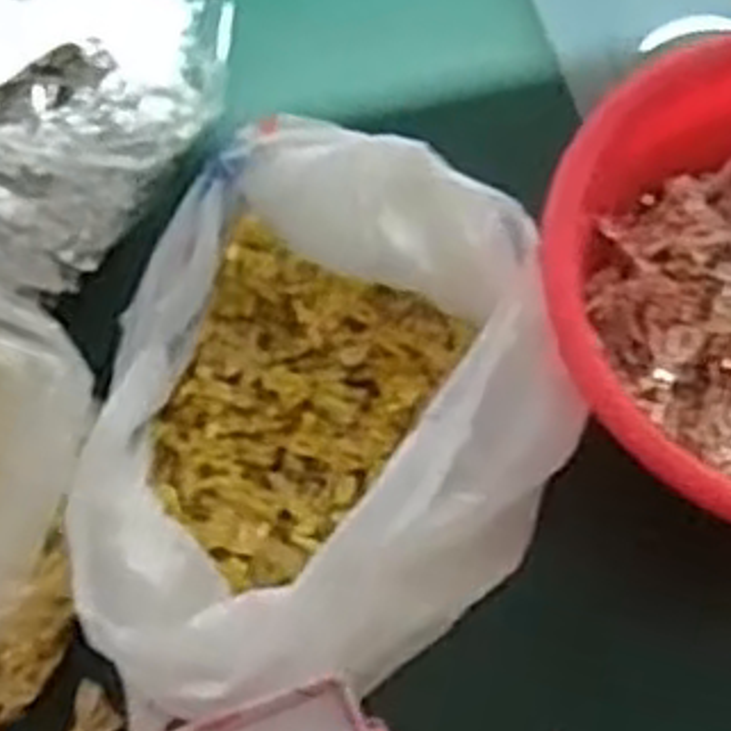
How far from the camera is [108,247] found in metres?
0.546

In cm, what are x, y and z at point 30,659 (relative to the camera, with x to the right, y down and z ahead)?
(-11.1, 9.8, 47.6)

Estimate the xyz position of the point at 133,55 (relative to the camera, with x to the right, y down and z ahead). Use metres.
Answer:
(-0.095, -0.126, 0.578)

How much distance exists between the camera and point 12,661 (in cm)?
47.3

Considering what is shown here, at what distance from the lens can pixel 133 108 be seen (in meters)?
0.574

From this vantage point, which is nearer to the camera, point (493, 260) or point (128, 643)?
point (128, 643)

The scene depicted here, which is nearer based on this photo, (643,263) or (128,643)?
(128,643)

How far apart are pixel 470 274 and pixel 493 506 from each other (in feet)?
0.275

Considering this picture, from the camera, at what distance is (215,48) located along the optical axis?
56.0 centimetres

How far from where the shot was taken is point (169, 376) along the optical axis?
1.638ft

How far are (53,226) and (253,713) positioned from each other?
0.208m

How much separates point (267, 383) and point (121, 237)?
84 mm

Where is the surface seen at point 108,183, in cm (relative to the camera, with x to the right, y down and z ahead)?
(-9.9, -7.0, 54.7)

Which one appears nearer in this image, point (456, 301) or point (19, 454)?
point (19, 454)

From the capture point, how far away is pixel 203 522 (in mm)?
497

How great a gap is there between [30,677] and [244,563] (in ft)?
0.261

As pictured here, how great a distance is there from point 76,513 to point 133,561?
0.95 inches

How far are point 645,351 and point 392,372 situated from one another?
95mm

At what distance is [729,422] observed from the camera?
509 mm

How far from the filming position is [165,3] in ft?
1.894

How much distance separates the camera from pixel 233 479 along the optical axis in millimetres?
507
